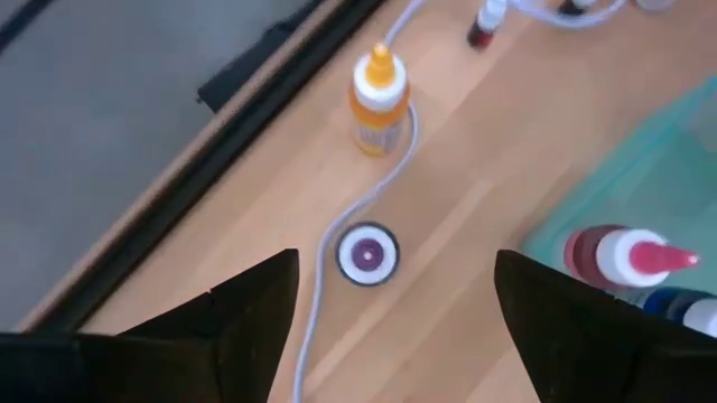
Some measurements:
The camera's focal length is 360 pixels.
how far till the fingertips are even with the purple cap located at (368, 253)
5.6 cm
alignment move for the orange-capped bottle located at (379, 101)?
0.2 cm to the left and 4.2 cm up
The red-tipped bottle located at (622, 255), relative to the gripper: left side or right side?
Right
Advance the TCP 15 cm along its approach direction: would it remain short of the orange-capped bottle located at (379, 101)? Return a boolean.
False
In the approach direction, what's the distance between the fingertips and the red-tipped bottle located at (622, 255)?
5.5 cm
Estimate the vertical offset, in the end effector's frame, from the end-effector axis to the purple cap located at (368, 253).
2.4 cm down
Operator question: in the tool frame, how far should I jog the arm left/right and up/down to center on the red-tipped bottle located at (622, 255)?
11.3 cm to the right and 2.5 cm down
